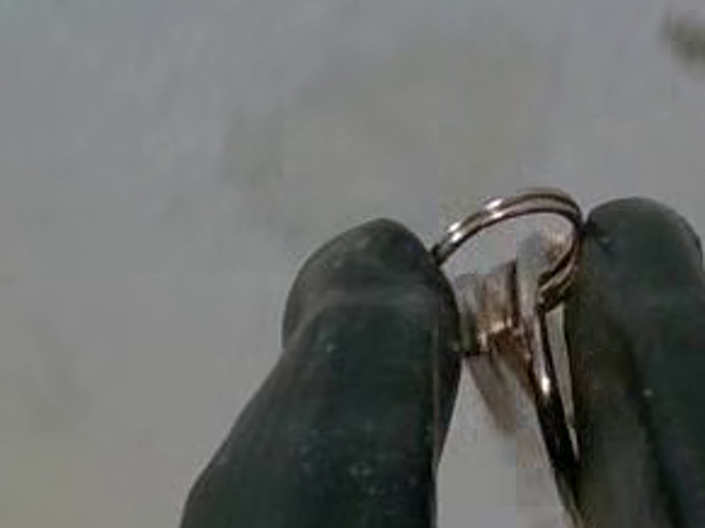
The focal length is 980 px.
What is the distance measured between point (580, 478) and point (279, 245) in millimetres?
133

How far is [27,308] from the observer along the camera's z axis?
26.7 cm

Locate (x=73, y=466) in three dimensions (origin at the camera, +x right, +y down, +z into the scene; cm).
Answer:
(-8.2, 6.0, 30.2)

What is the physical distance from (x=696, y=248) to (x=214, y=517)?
2.14 inches

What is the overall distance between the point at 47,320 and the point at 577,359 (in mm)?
204

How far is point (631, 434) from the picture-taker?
0.070 metres

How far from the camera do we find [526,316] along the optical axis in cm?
10.1

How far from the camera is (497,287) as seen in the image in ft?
0.368

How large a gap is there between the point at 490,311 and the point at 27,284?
7.25 inches

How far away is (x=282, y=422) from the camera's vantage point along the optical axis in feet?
0.222

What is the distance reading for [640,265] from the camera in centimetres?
8.5

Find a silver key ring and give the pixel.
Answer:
(512, 289)

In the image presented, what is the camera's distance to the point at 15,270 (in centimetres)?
25.9

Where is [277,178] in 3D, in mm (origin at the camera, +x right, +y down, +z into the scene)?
(-15, -18, 202)

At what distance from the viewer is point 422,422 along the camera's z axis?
69 mm
